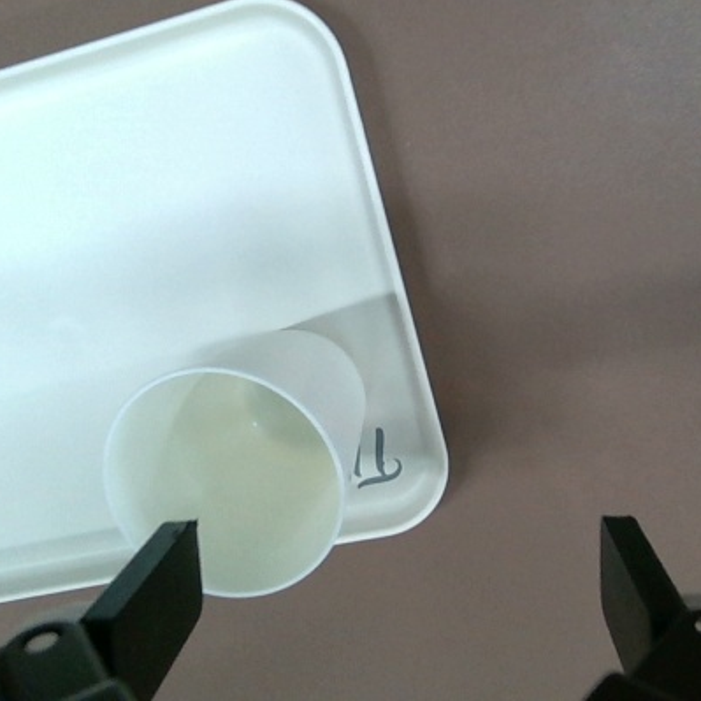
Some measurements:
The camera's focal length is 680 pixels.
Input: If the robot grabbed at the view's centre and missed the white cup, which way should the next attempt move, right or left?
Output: left
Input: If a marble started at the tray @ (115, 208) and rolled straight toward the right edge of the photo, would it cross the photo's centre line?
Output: yes
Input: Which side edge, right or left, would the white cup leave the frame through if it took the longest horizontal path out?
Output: right
